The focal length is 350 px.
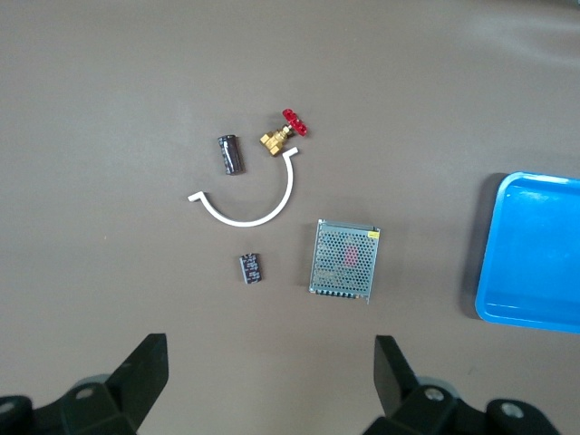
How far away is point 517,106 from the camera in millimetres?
596

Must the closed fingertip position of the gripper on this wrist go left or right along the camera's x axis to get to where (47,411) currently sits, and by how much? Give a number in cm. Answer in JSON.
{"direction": "left", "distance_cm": 6.2}

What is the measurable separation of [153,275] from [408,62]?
0.572m

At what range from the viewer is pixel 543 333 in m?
0.643

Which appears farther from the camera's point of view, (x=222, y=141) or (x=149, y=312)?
(x=149, y=312)

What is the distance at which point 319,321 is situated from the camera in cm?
63.3

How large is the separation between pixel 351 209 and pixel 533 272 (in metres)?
0.351

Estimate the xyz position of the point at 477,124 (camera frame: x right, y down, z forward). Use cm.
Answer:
(31.6, -16.6, 59.9)

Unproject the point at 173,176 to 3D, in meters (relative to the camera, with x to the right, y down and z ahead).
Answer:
(-0.204, -0.077, 0.600)

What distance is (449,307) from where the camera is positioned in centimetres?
63.5

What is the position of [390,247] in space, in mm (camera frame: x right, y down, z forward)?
(172, 47, 620)

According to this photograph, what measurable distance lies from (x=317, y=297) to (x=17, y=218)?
541 millimetres

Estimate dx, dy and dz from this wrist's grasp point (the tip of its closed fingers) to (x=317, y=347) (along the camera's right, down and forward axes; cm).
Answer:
(5.5, 16.7, 47.5)

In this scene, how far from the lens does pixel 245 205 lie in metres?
0.608

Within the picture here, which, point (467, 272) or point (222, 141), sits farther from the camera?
point (467, 272)

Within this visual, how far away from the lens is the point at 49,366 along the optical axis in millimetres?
634

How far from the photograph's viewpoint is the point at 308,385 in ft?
2.122

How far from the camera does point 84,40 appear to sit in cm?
57.2

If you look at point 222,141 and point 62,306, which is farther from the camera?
point 62,306

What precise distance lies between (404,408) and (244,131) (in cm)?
54.7

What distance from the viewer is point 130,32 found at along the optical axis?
572mm

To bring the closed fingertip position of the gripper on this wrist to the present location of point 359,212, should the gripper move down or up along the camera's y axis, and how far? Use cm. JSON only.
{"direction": "up", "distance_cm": 7.8}

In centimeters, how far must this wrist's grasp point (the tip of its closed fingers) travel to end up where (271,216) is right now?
43.0

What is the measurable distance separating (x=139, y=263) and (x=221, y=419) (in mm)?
328

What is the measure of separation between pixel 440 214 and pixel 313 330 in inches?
12.08
